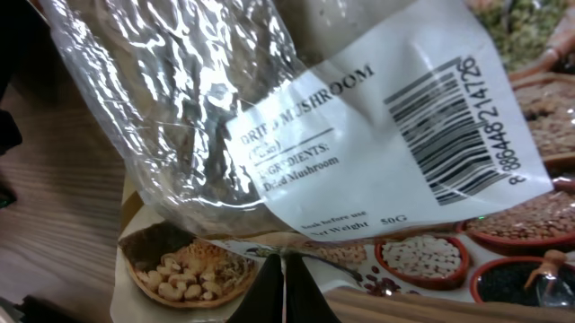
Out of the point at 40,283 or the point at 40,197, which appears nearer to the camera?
the point at 40,197

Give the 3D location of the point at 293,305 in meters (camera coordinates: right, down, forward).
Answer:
(0.002, 0.031, 0.063)

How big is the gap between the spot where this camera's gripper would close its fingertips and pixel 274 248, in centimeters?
0.7

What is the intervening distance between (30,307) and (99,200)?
410 millimetres

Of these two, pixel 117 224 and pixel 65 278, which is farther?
pixel 65 278

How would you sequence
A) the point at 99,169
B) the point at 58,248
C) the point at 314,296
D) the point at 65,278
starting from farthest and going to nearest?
1. the point at 65,278
2. the point at 58,248
3. the point at 99,169
4. the point at 314,296

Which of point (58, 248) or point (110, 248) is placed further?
point (58, 248)

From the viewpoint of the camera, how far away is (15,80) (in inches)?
6.39

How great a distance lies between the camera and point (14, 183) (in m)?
0.24

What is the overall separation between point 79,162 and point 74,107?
0.04 m

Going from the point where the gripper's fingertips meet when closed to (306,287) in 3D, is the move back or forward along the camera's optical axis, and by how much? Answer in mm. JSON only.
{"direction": "back", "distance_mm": 26}

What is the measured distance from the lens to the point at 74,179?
0.615 feet

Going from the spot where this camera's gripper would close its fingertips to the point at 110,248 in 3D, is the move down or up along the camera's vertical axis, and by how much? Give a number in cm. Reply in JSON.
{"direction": "down", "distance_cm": 3.0}

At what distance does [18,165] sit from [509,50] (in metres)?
0.29

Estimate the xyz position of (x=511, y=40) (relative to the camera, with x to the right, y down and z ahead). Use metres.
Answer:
(0.049, -0.026, 0.062)

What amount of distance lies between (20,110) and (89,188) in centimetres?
6.2

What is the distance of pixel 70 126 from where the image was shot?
0.525 ft

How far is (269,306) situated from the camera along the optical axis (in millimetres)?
62

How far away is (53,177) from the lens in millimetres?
200

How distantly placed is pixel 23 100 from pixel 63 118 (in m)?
0.03

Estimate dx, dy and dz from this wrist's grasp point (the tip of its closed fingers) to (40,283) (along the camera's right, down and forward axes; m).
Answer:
(-0.301, 0.118, 0.262)

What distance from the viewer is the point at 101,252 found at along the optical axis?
0.732ft

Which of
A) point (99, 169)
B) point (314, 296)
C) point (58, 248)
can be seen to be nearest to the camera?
point (314, 296)

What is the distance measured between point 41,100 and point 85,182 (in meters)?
0.05

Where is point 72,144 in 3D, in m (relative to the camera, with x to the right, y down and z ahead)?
(-0.123, -0.010, 0.167)

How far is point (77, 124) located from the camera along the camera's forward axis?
0.510 ft

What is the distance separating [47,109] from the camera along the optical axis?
163 mm
